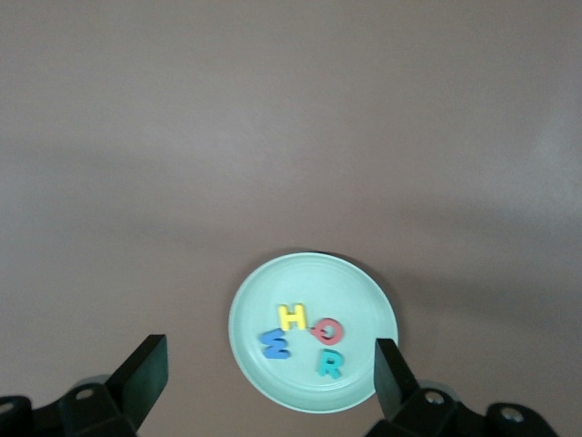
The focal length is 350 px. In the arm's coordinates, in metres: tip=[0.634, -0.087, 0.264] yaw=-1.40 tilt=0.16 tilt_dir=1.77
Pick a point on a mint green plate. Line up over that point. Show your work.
Mint green plate: pixel (332, 289)
Spot straight below the gripper: (320, 256)
Error right in the image: about 0.012 m
Error up in the image: about -0.044 m
Image right, in the arm's axes = (cos(yaw), sin(yaw)) = (cos(-1.40), sin(-1.40)) = (0.170, -0.985)
Image up, in the arm's axes = (-sin(yaw), cos(yaw)) = (0.985, 0.170)
Move = error right * image right + error up * image up = 0.012 * (0.170, -0.985) + (-0.044) * (0.985, 0.170) = (-0.041, -0.019) m
Target = tip + move = (0.634, -0.087) + (-0.041, -0.019) = (0.593, -0.106) m
Length of the move = sqrt((-0.041)^2 + (-0.019)^2) = 0.045 m
Lined up already (within 0.02 m)? 0.045 >= 0.02, so no
